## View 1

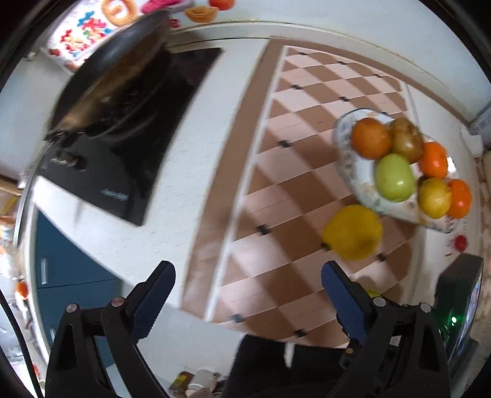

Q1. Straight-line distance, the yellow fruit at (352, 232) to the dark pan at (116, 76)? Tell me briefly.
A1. It's about 12.9 inches.

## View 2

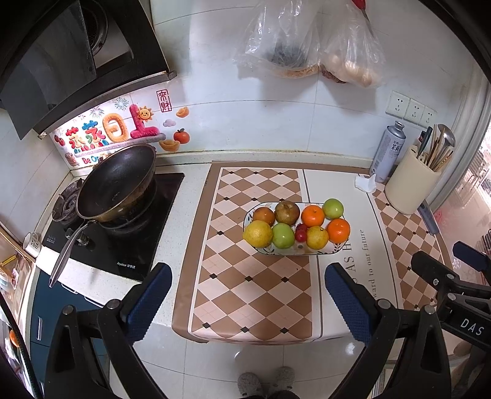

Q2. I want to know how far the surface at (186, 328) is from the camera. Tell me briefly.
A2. 13.4 inches, roughly.

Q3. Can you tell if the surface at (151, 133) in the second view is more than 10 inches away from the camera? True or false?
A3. true

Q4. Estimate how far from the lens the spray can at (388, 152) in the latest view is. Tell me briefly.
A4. Looks like 19.3 inches.

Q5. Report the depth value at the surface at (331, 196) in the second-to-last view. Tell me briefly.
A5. Approximately 8.9 inches.

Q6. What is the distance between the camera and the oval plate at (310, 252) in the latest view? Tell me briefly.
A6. Close to 16.8 inches.

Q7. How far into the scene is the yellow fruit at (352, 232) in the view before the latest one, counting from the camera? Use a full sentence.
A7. The camera is 6.4 inches from the yellow fruit at (352, 232) in the view before the latest one.

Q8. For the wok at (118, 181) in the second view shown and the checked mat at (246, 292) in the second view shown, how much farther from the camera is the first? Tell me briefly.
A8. 5.9 inches.

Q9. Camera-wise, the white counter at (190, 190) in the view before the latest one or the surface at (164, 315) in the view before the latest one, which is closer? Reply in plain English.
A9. The white counter at (190, 190) in the view before the latest one, it seems.

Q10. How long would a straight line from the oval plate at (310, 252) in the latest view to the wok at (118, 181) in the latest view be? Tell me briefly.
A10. My estimate is 25.6 inches.

